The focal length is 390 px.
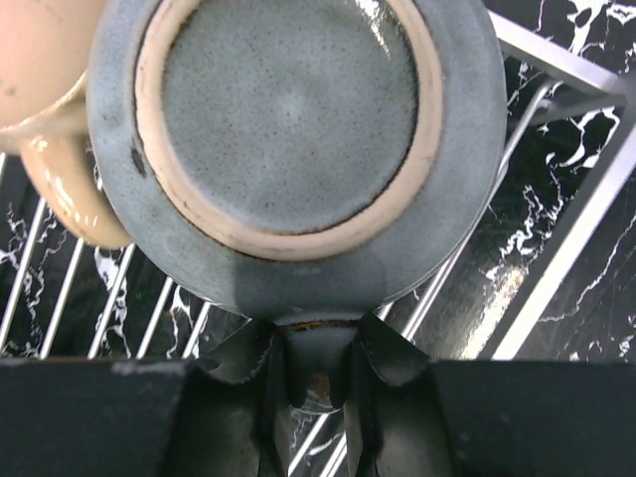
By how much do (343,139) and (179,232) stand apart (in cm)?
3.6

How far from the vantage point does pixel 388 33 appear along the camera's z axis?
6.5 centimetres

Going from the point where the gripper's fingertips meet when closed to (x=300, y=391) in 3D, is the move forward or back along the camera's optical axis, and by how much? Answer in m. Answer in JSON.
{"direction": "back", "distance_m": 0.050}

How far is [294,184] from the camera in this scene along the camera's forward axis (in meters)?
0.070

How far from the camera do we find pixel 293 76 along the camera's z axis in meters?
0.067

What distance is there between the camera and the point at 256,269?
7.8 cm

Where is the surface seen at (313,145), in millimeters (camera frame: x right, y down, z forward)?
(-2, -17, 69)

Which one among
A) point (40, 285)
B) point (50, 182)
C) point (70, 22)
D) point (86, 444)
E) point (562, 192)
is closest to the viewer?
point (86, 444)

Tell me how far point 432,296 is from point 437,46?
184mm

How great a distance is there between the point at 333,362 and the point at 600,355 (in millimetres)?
225

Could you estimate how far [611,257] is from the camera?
0.223 metres

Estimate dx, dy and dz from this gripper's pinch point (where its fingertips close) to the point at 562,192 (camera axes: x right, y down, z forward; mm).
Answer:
(137, -48, 68)

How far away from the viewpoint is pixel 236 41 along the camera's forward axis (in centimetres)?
6.6

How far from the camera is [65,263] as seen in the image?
0.787 ft

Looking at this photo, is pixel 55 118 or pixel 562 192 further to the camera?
pixel 562 192

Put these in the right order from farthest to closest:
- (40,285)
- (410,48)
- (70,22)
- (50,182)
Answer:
1. (40,285)
2. (50,182)
3. (70,22)
4. (410,48)

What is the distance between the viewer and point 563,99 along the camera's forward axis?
203 millimetres

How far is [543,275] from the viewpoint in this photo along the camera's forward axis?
13.1 centimetres

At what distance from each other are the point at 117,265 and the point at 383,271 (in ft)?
0.691

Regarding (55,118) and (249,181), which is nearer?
(249,181)

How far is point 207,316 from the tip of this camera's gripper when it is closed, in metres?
0.120

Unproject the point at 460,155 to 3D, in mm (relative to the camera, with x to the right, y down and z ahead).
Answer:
(27, -17, 75)

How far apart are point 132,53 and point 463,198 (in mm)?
67

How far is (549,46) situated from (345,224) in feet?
0.406

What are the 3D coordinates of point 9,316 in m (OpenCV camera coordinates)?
(-0.202, 0.048, 0.249)

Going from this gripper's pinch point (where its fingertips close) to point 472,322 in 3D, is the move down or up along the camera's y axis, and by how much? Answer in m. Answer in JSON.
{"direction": "down", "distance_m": 0.029}

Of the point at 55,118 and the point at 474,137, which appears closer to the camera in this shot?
the point at 474,137
